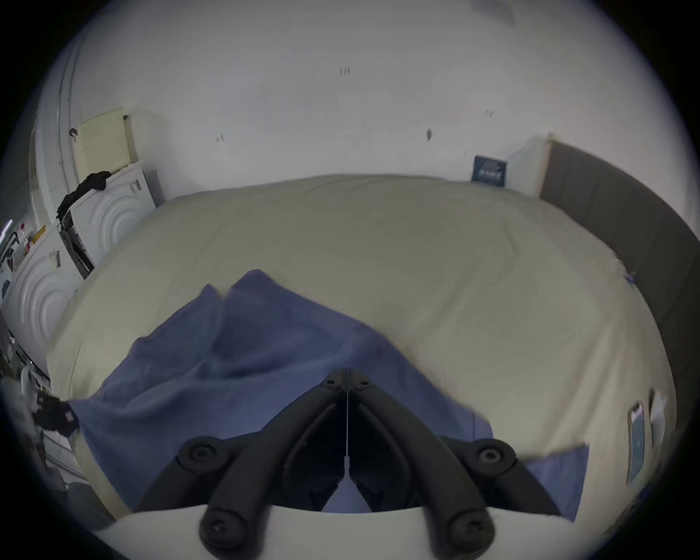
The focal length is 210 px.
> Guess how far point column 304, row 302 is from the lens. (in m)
0.251
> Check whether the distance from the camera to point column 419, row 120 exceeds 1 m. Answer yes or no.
no
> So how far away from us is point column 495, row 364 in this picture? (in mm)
174
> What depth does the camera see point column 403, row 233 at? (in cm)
35.7
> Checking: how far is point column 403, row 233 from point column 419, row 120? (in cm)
63.6
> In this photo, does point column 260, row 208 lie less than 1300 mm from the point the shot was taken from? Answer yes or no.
yes
